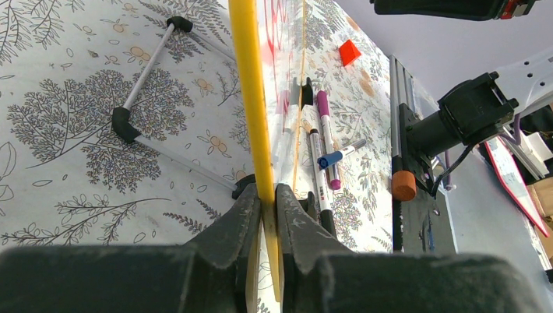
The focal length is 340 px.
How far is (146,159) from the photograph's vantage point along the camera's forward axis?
0.23m

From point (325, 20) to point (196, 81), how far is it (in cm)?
39.4

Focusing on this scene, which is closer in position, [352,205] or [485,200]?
[352,205]

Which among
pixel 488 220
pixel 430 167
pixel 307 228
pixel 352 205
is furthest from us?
pixel 488 220

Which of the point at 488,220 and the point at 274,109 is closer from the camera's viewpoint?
the point at 274,109

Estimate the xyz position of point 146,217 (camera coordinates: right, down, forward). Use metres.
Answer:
(-0.080, 0.038, 0.205)

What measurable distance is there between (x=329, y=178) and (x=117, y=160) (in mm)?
219

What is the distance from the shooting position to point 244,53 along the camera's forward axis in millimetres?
79

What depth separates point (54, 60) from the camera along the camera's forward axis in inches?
8.43

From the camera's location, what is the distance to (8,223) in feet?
0.52

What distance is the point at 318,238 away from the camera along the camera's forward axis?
8.5 cm

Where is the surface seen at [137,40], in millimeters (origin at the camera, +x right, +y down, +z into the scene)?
(-115, -96, 272)

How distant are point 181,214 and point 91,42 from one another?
0.471ft

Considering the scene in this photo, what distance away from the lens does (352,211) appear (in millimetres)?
358

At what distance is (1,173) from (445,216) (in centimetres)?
53.1

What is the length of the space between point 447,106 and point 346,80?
155 mm

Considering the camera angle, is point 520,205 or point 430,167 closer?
point 430,167

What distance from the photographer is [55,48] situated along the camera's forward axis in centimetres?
21.9

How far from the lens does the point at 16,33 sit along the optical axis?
206mm

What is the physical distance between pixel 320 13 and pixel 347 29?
3.26 inches

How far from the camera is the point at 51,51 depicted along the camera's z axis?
0.22 m

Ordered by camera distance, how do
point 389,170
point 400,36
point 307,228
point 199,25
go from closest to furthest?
point 307,228 → point 199,25 → point 389,170 → point 400,36

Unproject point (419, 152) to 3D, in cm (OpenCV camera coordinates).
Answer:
(23.1, -0.7, 54.2)
